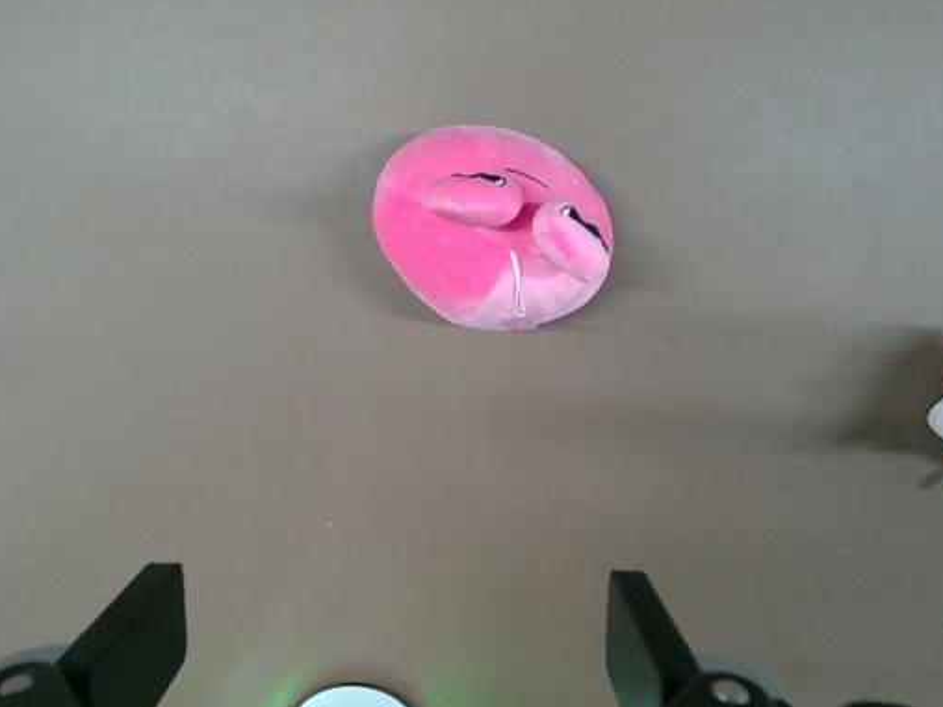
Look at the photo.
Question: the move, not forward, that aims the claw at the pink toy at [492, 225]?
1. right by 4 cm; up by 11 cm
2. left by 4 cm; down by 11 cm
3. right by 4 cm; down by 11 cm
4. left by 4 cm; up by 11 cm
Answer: 1

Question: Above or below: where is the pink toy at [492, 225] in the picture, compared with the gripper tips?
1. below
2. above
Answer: 2

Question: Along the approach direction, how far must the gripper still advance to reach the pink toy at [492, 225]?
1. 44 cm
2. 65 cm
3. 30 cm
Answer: 3

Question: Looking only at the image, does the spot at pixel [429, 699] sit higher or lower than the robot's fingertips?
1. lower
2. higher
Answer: 1

